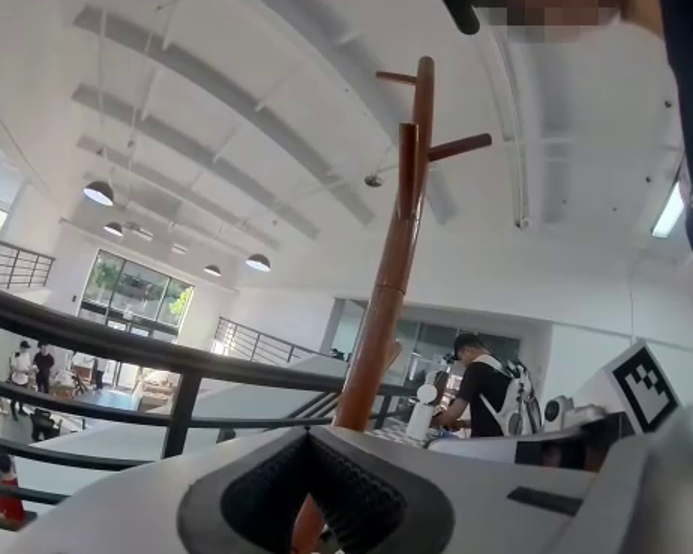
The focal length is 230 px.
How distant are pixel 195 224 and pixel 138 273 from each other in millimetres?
2041

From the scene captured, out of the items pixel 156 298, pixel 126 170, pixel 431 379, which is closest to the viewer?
pixel 431 379

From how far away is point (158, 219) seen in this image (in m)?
4.617

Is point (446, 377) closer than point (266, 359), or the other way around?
point (446, 377)

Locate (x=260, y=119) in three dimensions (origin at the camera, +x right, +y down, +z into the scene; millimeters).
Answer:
(-1081, -2194, 2721)

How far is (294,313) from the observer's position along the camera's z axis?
4.887 m

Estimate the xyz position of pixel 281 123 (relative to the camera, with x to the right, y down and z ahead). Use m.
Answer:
(-0.818, -2.141, 2.830)

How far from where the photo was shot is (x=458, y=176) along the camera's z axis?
285.0cm

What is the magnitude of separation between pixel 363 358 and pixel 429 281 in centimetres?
348.0

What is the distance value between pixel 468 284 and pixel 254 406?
3.239 metres

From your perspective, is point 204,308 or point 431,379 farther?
point 204,308

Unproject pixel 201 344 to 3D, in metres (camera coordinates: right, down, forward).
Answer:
(-4.016, 1.798, 5.318)

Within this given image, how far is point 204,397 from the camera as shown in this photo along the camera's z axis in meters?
1.739

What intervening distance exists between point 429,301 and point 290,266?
10.877 feet

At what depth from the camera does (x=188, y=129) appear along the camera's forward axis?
113.83 inches

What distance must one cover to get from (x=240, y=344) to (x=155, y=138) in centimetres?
499.3

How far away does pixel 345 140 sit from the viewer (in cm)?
293.3

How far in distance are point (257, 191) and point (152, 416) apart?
4.346 meters

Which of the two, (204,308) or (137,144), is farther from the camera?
(204,308)

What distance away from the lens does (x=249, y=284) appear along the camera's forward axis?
588.9cm

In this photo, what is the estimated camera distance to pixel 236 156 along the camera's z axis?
11.312 feet

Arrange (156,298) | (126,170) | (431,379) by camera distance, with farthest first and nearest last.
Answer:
1. (156,298)
2. (126,170)
3. (431,379)

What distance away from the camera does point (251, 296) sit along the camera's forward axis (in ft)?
19.317
